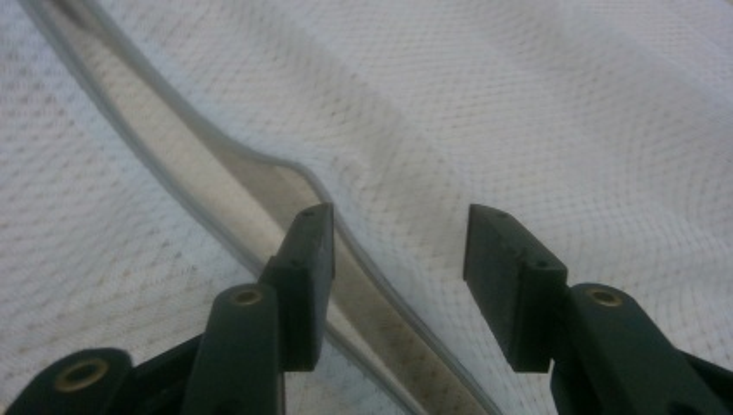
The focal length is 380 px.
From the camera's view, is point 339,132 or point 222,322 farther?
point 339,132

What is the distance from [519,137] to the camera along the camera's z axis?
0.201 meters

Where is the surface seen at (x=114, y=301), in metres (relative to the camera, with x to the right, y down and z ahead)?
(-0.076, 0.028, 0.113)

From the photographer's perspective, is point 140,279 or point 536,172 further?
point 536,172

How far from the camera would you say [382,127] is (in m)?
0.184

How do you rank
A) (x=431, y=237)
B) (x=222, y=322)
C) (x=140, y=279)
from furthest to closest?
(x=431, y=237) > (x=140, y=279) > (x=222, y=322)

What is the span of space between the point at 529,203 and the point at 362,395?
0.392 feet

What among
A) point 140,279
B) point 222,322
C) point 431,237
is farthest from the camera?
point 431,237

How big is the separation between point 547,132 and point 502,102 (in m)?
0.029

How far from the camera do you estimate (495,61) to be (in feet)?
0.734

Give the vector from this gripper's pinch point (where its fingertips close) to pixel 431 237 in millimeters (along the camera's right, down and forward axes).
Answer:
(20, 4, 51)

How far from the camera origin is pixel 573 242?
17.4 centimetres

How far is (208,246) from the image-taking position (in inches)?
5.22

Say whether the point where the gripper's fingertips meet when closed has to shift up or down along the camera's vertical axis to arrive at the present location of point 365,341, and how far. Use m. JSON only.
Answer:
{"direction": "down", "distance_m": 0.040}

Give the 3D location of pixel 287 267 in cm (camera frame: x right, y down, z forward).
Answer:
(-1.5, 1.1, 7.3)

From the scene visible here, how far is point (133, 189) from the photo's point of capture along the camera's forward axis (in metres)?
0.143

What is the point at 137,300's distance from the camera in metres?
0.110

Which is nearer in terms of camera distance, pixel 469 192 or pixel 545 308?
pixel 545 308

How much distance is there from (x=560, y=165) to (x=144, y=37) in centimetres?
22.1

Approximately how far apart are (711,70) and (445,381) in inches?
11.35

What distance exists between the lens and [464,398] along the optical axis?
12.6cm

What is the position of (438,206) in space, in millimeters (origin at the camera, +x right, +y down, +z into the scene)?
(33, -1, 169)

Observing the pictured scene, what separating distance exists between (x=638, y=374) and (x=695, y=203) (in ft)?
0.671

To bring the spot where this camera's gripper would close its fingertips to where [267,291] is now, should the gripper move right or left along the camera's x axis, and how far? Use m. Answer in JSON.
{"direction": "left", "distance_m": 0.027}

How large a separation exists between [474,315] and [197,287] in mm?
97

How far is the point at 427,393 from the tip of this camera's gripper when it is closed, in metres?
0.053

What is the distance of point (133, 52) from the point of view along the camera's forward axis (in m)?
0.178
